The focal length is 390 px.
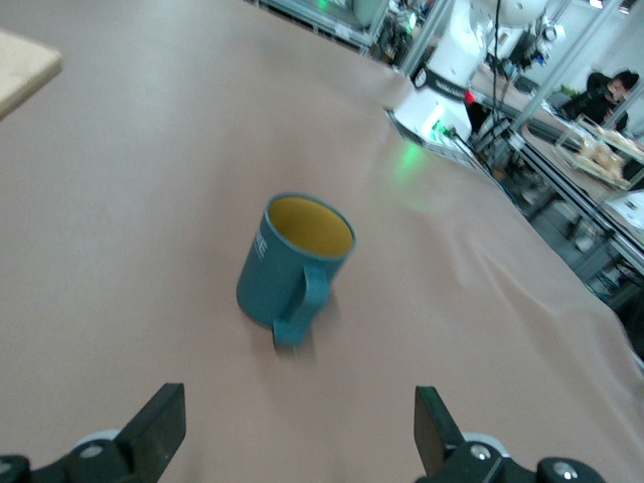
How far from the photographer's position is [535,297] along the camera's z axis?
59.4 centimetres

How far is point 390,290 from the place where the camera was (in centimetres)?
45.6

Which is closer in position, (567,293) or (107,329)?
(107,329)

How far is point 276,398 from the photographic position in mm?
296

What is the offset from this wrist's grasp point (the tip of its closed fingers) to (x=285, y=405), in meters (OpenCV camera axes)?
(-0.020, 0.058, 0.130)

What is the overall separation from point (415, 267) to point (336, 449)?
11.20 inches

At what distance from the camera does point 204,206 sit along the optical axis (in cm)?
43.4

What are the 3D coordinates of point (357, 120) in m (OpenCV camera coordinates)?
(0.075, -0.289, 0.896)

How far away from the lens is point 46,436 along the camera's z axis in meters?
0.22

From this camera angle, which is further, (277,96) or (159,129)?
(277,96)

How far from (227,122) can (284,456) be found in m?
0.50

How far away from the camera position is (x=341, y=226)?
336 millimetres

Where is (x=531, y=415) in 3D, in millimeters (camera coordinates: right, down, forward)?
(210, 172, 394)

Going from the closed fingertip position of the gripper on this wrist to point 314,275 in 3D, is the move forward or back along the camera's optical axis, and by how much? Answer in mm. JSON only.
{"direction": "forward", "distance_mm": 127}

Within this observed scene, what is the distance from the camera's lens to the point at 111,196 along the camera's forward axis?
0.39m

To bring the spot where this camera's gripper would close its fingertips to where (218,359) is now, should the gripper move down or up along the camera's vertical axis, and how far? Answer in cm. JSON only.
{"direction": "down", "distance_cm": 2.6}

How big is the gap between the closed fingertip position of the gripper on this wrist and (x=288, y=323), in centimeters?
15.0

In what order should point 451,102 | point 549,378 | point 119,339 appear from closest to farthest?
1. point 119,339
2. point 549,378
3. point 451,102

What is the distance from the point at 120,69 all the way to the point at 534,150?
5.368ft

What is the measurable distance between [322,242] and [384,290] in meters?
0.14

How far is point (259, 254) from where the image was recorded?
31.0 cm

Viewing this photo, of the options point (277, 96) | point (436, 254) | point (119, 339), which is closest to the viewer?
point (119, 339)

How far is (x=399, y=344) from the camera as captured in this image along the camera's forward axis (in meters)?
0.40

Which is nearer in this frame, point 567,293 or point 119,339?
point 119,339

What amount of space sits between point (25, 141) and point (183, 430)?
39.3 centimetres

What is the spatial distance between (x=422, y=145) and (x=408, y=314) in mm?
632

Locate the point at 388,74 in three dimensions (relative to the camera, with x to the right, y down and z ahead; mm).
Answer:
(242, -648, 1474)
